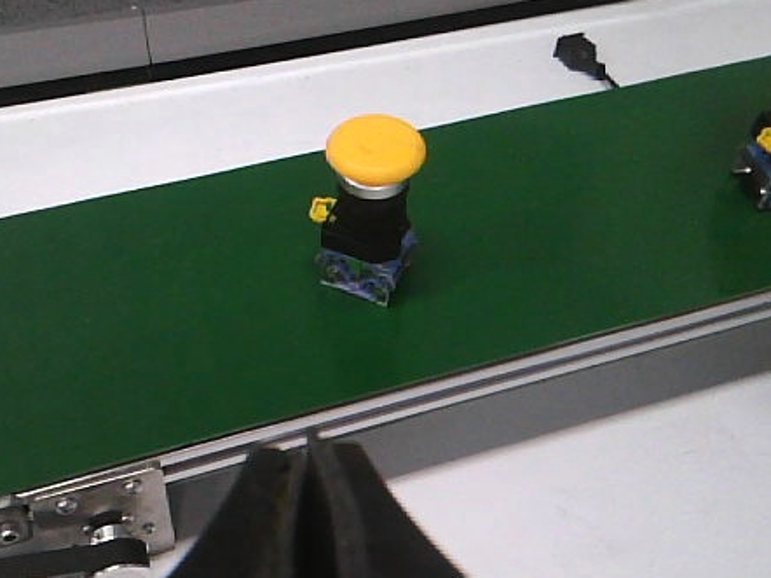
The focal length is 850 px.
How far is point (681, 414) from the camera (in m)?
0.411
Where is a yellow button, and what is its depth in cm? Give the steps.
Position in the image: (377, 151)
Endpoints: (327, 150), (424, 150)
Apparent size = 424 - 327 = 97 px
Physical size: about 3.7 cm
Depth = focal length * physical size / apparent size = 850 * 3.7 / 97 = 32.4 cm
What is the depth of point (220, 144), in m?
0.545
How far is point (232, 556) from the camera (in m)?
0.087
